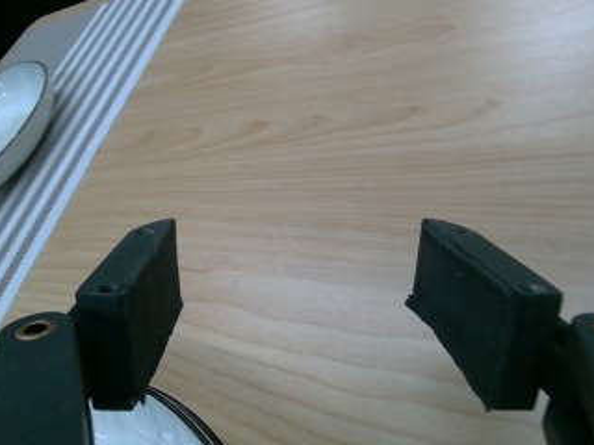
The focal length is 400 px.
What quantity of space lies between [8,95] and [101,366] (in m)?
0.439

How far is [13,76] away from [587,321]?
487mm

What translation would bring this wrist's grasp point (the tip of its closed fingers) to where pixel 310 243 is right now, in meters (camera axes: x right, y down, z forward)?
(0.006, 0.003, 0.071)

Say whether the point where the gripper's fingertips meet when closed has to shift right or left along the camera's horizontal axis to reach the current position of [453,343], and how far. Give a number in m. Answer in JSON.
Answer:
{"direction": "right", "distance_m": 0.032}

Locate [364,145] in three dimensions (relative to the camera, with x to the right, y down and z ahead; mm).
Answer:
(33, -38, 201)

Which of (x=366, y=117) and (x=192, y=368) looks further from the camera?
(x=366, y=117)

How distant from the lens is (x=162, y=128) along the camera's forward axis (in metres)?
0.277

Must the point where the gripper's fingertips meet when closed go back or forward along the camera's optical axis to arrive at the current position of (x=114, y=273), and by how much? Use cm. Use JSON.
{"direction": "back", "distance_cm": 4.1}

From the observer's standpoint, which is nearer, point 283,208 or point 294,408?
point 294,408

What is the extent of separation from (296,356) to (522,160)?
11.9 cm

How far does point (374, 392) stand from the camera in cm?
14.3

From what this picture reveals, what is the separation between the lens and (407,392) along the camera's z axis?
0.139 meters

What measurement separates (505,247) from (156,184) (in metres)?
0.192

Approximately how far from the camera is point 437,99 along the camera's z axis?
199 millimetres

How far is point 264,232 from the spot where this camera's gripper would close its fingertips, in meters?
0.085

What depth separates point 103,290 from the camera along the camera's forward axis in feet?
0.223

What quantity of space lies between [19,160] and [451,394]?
0.346 m

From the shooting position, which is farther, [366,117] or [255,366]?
[366,117]

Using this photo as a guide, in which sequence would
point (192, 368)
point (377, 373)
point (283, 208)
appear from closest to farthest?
point (377, 373)
point (192, 368)
point (283, 208)

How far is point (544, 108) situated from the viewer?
0.576 feet

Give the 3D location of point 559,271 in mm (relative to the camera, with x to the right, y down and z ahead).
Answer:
(88, 17, 142)

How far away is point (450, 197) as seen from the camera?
0.170 metres

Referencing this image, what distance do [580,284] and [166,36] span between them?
353mm

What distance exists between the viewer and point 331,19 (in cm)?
26.6

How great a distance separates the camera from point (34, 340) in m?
0.060

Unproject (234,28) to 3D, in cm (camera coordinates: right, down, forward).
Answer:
(-4.9, -15.1, 31.0)

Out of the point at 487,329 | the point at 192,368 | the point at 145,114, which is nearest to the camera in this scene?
the point at 487,329
